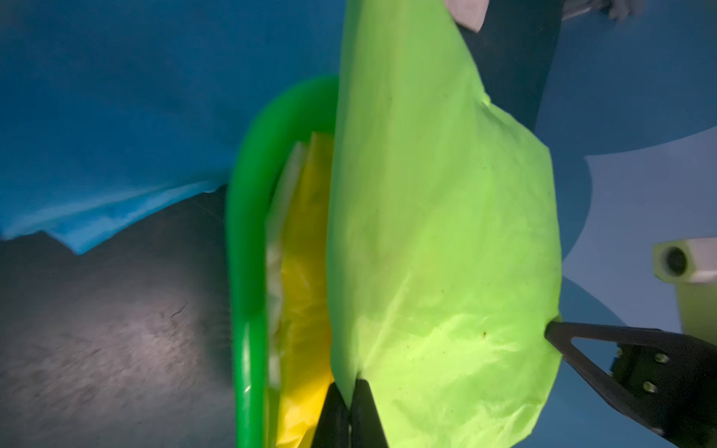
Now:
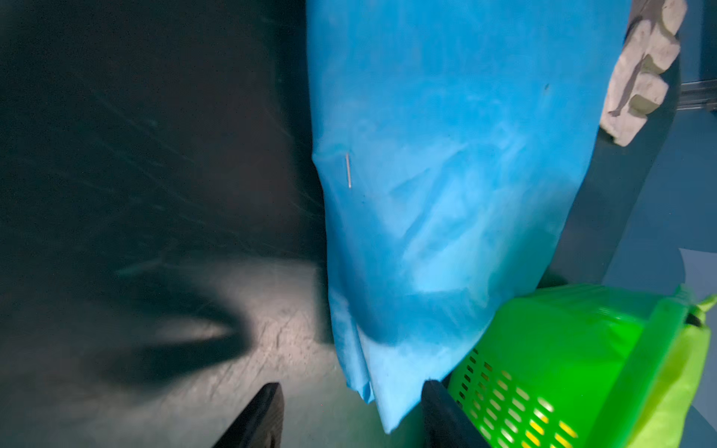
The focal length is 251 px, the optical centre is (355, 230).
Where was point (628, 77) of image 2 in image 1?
out of view
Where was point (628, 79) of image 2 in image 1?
out of view
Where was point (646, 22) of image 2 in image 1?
out of view
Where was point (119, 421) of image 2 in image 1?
out of view
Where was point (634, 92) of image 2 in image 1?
out of view
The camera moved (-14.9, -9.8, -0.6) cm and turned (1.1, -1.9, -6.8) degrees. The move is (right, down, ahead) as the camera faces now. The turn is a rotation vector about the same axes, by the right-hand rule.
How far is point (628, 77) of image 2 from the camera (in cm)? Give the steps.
In image 1: out of view, so can't triangulate
Depth ≈ 23.4 cm
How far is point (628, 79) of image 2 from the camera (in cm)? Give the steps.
In image 1: out of view, so can't triangulate
Depth ≈ 23.6 cm
